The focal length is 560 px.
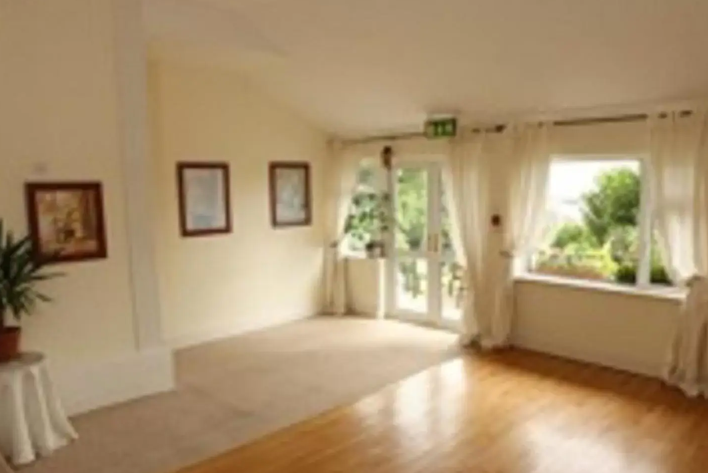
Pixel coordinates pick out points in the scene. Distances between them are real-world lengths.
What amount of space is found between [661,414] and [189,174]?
4.65 meters

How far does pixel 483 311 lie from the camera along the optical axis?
5508 millimetres

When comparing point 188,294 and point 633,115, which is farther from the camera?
point 188,294

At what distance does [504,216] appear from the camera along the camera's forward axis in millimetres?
5382

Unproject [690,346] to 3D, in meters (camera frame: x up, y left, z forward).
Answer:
(-0.84, -2.57, 4.05)

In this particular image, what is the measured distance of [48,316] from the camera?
394 cm

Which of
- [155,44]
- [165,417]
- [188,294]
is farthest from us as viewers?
[188,294]

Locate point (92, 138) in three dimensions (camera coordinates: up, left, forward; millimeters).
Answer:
(659, 1757, 4041)

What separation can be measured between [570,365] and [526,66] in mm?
2614

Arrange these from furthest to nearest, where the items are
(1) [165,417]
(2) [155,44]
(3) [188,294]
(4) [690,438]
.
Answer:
(3) [188,294]
(2) [155,44]
(1) [165,417]
(4) [690,438]

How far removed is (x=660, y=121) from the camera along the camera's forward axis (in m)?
4.24

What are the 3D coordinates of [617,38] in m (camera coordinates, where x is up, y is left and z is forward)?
(1.28, -1.70, 3.53)

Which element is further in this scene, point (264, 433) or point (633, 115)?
point (633, 115)

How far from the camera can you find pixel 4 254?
3.47 meters

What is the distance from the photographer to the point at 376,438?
354cm

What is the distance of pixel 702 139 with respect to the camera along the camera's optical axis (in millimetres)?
3985

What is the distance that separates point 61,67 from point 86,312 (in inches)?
64.4

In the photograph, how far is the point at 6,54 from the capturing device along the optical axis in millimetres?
3688

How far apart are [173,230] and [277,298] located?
1.52 metres

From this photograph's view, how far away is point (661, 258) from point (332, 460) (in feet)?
10.2

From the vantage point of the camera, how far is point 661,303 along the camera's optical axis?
14.3ft

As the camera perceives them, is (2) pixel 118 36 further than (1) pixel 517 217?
No

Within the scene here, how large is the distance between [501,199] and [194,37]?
9.99 feet
